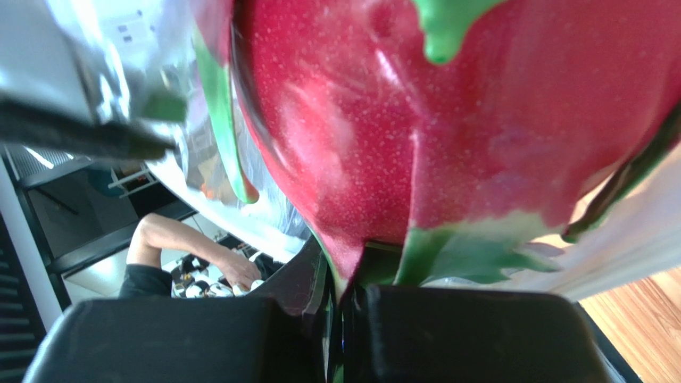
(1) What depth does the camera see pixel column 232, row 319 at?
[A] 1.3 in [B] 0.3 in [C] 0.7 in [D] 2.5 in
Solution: [A] 1.3 in
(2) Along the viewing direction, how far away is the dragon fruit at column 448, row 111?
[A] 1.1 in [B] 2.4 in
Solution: [B] 2.4 in
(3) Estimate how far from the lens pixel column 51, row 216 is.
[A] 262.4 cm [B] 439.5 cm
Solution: [B] 439.5 cm
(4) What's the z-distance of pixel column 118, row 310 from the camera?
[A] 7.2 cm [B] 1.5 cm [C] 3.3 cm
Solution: [C] 3.3 cm
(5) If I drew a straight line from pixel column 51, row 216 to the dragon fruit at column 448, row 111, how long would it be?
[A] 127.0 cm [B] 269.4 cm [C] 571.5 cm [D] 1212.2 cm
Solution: [C] 571.5 cm
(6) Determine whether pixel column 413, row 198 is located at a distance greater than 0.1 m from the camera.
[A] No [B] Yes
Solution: [A] No
